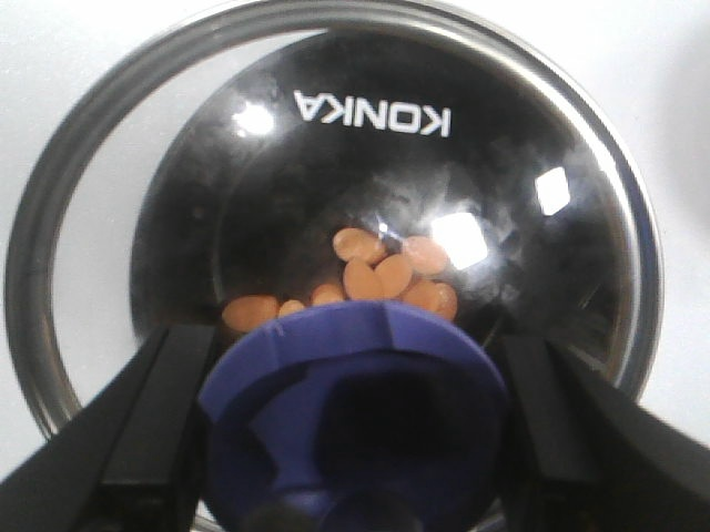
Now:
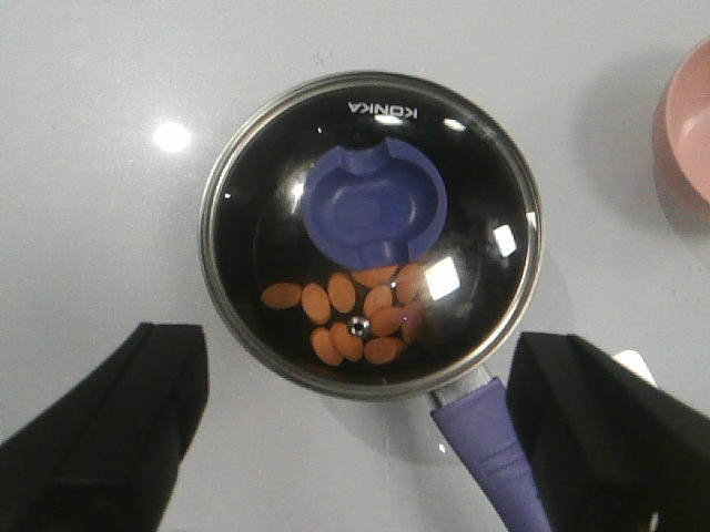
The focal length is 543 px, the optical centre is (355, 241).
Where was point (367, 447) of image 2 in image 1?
hidden
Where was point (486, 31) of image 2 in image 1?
out of view
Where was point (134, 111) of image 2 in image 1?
[28, 26]
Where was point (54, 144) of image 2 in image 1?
out of view
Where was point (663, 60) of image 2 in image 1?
out of view
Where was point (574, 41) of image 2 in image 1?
out of view
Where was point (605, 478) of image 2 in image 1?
on the gripper
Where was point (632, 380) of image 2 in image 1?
on the gripper
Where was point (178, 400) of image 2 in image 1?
on the gripper
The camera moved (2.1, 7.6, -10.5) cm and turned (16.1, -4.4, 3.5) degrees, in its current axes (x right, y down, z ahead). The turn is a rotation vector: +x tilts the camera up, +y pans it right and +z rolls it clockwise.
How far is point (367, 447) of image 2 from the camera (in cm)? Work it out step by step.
In image 1: hidden, so can't triangulate
Depth ≈ 33.9 cm
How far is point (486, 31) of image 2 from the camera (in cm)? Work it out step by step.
In image 1: out of view, so can't triangulate
Depth ≈ 39.1 cm
